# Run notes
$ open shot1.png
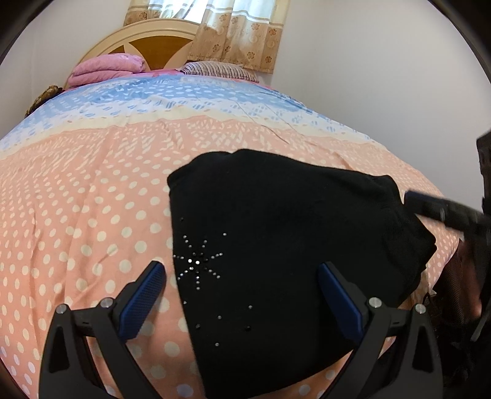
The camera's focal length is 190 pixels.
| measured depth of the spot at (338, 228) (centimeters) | 13 |
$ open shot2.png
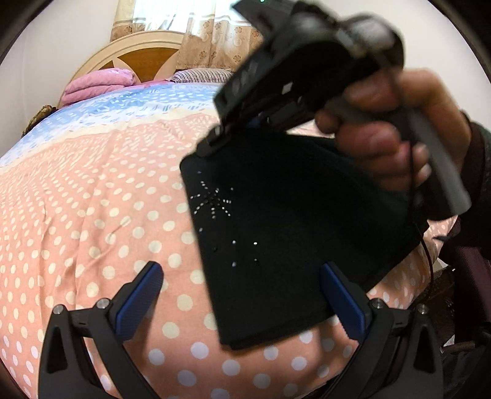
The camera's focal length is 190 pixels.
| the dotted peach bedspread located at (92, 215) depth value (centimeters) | 14 |
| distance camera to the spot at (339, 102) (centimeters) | 9 |
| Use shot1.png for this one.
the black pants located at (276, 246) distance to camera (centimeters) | 12 |
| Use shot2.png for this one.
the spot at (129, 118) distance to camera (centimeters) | 37 |
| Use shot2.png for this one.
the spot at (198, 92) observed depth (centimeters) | 68 |
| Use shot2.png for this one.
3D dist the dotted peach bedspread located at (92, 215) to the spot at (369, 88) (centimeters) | 23 |
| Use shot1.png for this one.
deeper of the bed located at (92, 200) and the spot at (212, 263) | bed located at (92, 200) |
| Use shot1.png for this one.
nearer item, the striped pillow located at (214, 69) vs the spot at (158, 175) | spot at (158, 175) |
